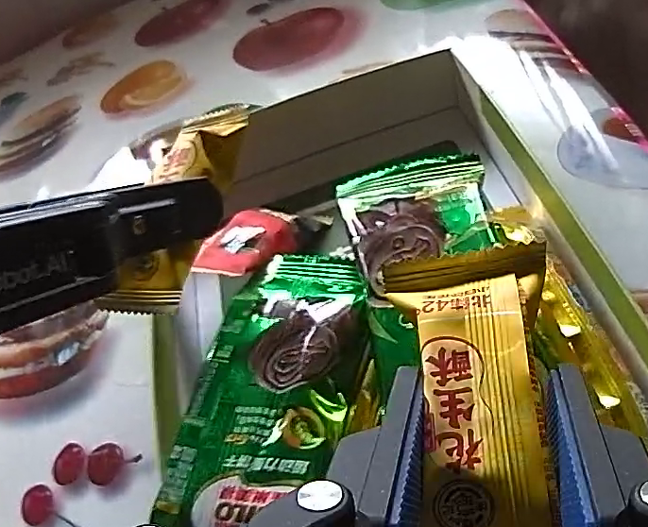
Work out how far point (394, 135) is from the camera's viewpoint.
27.4 centimetres.

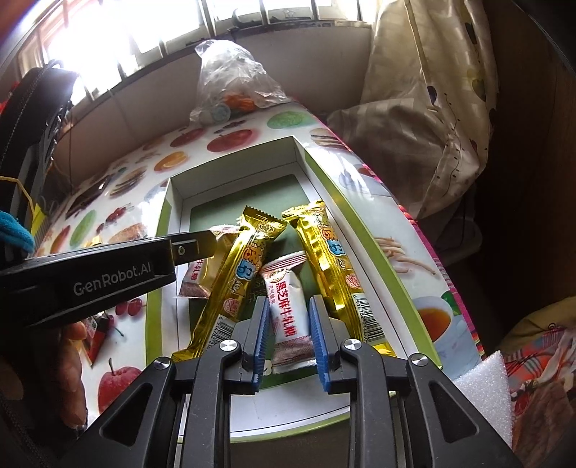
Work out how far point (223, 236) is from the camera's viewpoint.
16.2 centimetres.

